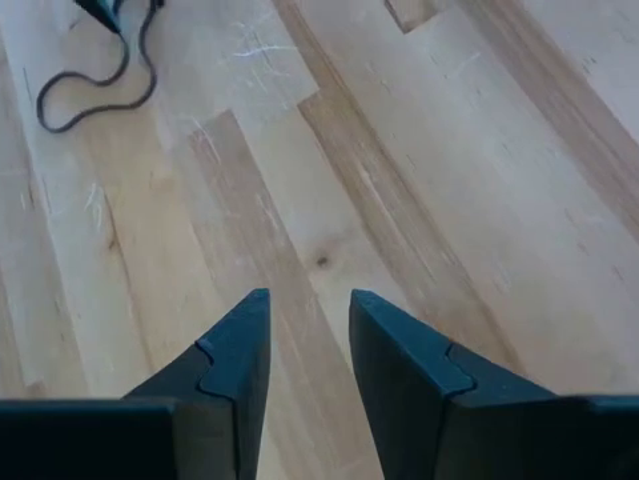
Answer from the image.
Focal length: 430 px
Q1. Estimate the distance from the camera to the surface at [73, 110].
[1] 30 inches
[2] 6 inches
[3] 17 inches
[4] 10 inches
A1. 4

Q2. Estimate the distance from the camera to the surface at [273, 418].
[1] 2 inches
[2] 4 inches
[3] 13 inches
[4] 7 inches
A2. 4

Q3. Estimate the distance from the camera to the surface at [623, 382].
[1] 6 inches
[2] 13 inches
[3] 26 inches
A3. 1

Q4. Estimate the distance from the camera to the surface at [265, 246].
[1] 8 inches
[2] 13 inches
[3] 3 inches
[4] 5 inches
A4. 1

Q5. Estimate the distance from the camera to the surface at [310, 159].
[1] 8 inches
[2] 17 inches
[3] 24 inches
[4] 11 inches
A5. 1

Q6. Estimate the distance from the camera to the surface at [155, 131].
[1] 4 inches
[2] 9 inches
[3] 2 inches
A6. 2

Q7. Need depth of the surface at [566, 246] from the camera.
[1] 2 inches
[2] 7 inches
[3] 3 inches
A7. 2

